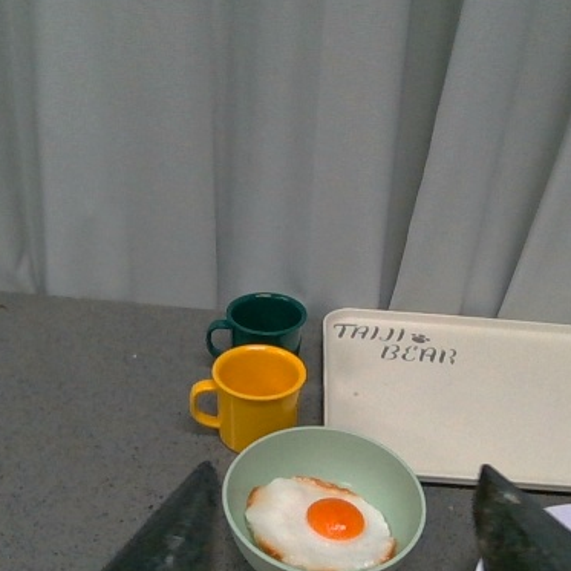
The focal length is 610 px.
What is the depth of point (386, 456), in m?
0.445
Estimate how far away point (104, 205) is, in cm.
67.7
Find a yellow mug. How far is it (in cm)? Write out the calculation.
Pixel: (257, 381)
Endpoints: (220, 434), (289, 352)
Size in pixels = √((289 − 220)² + (434 − 352)²) = 107 px
Real size ≈ 9.2 cm
Depth = focal length × real size / size in pixels = 610 × 9.2 / 107 = 52.4 cm
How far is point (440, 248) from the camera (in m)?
0.669
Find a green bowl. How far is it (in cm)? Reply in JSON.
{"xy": [352, 461], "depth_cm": 46.1}
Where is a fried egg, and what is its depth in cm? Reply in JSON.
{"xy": [311, 524], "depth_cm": 42.4}
